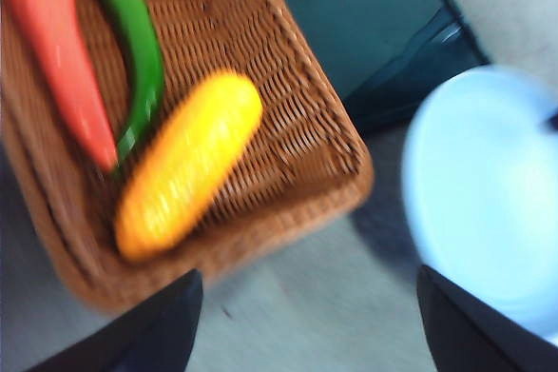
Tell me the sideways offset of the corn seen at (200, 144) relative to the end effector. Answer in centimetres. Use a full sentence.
To line the gripper up with the corn seen at (200, 144), it needs to move 6.8 cm to the left.
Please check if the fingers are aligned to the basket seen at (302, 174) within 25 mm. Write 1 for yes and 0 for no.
0
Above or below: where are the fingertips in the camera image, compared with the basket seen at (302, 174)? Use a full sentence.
The fingertips appear below the basket seen at (302, 174) in the camera image.
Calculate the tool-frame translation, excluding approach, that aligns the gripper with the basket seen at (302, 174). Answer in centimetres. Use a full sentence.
The in-plane displacement from the gripper axis to the basket seen at (302, 174) amounts to 0.8 cm to the left and 4.2 cm down.
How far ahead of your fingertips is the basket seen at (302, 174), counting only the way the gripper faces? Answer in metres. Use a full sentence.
The remaining forward travel before the fingers are even with the basket seen at (302, 174) is 0.199 m.
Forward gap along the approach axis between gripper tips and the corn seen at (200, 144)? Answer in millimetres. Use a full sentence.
The forward distance from the fingertips along the gripper's axis to the corn seen at (200, 144) is 145 mm.
